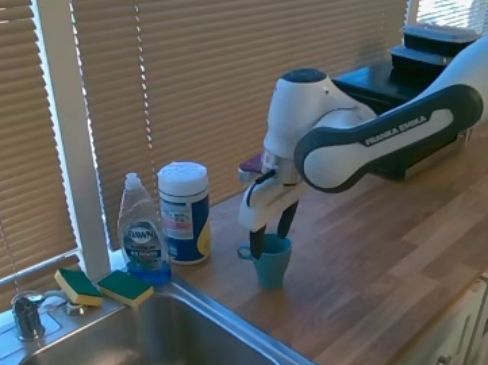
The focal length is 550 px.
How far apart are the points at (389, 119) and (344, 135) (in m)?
0.06
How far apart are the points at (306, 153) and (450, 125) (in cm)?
19.1
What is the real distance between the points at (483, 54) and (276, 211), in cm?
40.9
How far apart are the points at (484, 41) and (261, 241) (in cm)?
47.5
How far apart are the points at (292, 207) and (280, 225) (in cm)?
5.3
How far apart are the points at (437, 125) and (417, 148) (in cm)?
3.9
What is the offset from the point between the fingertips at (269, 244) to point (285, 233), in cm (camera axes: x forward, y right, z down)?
1.4, 3.3, -2.1
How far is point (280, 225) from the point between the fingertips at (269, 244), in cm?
4.5
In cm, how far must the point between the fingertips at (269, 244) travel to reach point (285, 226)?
4.7
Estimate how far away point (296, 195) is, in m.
1.00
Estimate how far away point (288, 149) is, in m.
0.88
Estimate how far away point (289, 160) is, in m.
0.89
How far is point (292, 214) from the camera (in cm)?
104.5
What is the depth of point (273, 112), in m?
0.86
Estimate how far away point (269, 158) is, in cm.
89.9
